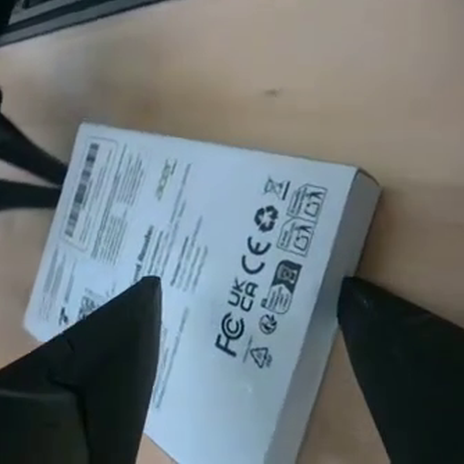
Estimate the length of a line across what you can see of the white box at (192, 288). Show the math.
Real size ≈ 8.1 cm
Endpoints: (150, 435), (233, 148)
Size in the image = √((233 − 150)² + (435 − 148)²) = 299 px
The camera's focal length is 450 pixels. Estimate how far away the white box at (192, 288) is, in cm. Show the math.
Depth = focal length × real size / size in the image = 450 × 8.1 / 299 = 12.2 cm
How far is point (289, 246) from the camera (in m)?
0.106
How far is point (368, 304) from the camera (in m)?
0.091
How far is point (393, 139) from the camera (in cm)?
10.9
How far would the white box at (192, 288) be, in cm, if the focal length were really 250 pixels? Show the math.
Depth = focal length × real size / size in the image = 250 × 8.1 / 299 = 6.8 cm
